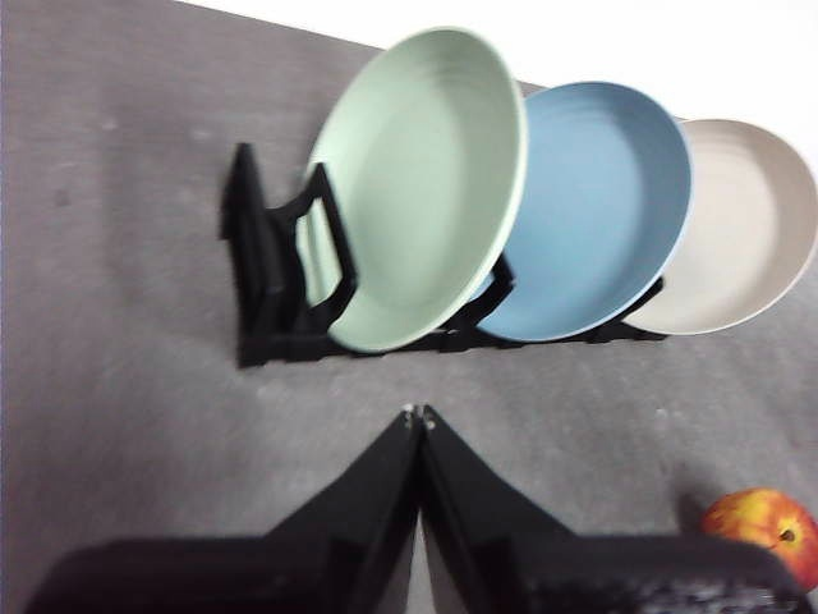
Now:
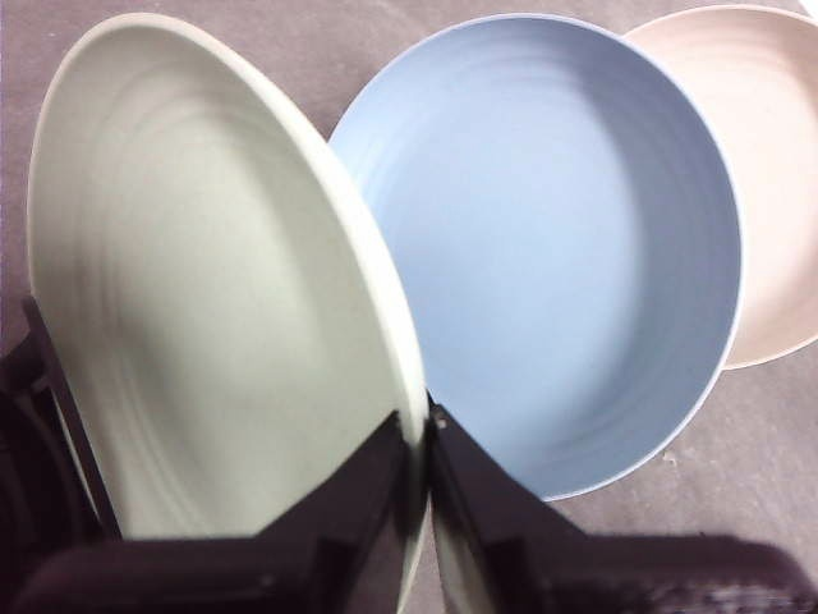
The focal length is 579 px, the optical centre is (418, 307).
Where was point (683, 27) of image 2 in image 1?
[690, 132]
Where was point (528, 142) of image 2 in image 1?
[590, 152]
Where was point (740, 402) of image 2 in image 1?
[721, 400]
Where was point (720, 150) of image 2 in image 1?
[691, 141]
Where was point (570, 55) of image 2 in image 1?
[619, 104]
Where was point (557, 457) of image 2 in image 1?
[587, 317]
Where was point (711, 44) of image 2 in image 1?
[707, 143]
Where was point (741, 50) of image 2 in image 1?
[726, 148]
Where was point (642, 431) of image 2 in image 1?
[639, 292]
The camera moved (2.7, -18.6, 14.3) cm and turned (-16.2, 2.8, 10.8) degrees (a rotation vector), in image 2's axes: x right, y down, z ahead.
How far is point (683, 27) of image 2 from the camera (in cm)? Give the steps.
Match in image 1: (690, 132)
Lens distortion: small
Corrected for the turn = (690, 132) rotated by (16.2, -2.8, -10.8) degrees = (636, -117)
Parallax in y = -117 - 27 = -144 px
Pixels from centre = -117 - 307 = -424 px
Depth = (focal length * move down - pixels from centre * move ahead) / parallax = (579 * (-18.6) - (-424) * 14.3) / (-144) = (-10769.4 - (-6063.2)) / (-144) = -4706.2 / (-144) = 32.7 cm
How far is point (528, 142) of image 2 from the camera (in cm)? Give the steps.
Match in image 1: (590, 152)
Lens distortion: small
Corrected for the turn = (590, 152) rotated by (16.2, -2.8, -10.8) degrees = (528, -72)
Parallax in y = -72 - 142 = -214 px
Pixels from centre = -72 - 307 = -379 px
Depth = (focal length * move down - pixels from centre * move ahead) / parallax = (579 * (-18.6) - (-379) * 14.3) / (-214) = (-10769.4 - (-5419.7)) / (-214) = -5349.7 / (-214) = 25.0 cm
